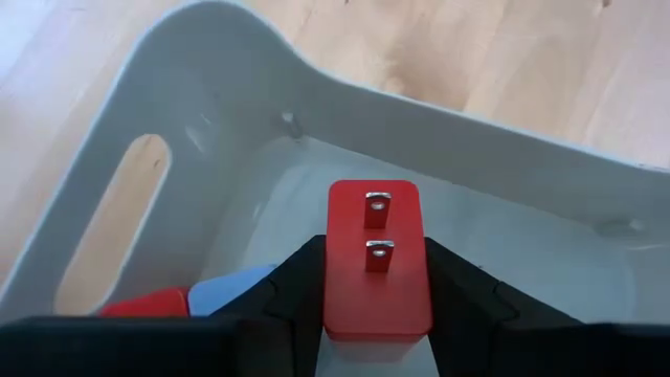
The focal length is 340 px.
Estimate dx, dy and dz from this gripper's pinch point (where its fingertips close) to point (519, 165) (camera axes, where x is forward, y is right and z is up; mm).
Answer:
(12, 56, 28)

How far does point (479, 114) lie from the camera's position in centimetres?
16.7

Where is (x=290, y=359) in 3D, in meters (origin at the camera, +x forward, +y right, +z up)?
(0.060, -0.008, -0.030)

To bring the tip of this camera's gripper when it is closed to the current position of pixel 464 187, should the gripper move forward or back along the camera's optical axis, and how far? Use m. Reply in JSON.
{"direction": "forward", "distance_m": 0.048}

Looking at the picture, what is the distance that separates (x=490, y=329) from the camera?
60 mm

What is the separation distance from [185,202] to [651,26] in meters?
0.240

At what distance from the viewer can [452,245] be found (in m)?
0.153

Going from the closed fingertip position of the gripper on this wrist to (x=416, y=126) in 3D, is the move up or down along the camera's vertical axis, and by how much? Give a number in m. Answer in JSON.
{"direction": "up", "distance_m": 0.042}

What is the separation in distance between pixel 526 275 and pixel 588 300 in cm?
2.8

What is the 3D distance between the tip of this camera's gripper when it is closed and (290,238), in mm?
58

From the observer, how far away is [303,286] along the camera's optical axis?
71mm

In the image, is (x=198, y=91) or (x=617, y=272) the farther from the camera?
(x=617, y=272)

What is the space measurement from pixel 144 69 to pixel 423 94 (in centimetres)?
12.4

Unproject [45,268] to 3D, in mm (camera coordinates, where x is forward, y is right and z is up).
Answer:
(87, -76, -20)

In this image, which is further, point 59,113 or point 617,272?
point 59,113

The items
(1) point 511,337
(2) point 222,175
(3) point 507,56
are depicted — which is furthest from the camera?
(3) point 507,56

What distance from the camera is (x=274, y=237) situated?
0.517 feet

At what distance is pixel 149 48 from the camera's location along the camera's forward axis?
0.095 metres

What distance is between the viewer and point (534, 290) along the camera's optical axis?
147mm

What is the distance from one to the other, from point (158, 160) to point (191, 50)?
0.281ft

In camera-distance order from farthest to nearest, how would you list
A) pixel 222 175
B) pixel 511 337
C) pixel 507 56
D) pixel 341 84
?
pixel 507 56
pixel 222 175
pixel 341 84
pixel 511 337

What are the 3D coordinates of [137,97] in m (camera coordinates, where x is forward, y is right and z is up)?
(0.098, -0.058, 0.027)

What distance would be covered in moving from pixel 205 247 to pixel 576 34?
0.700 feet

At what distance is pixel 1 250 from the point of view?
0.166 m

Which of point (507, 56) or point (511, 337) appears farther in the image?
point (507, 56)

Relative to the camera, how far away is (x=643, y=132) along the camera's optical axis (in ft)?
0.526
